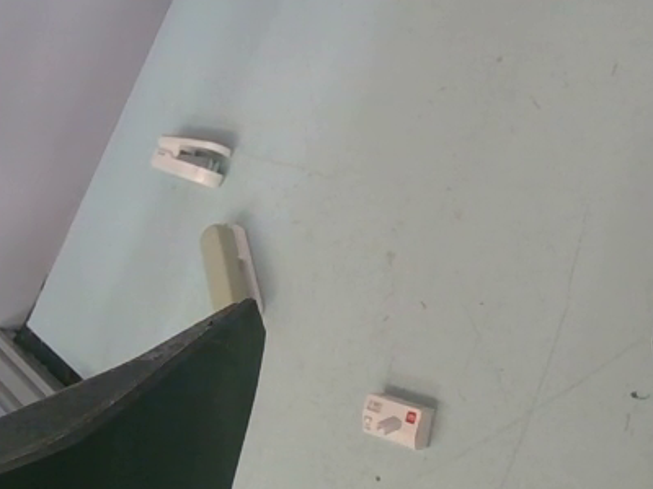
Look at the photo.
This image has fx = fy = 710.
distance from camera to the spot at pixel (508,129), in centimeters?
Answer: 54.7 centimeters
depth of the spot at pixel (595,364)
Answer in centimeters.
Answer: 45.4 centimeters
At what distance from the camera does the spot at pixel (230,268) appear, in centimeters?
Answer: 68.0 centimeters
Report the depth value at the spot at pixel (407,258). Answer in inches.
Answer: 23.0 inches
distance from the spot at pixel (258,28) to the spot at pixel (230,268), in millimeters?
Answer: 290 millimeters
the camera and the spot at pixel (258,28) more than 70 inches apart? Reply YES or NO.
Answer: NO
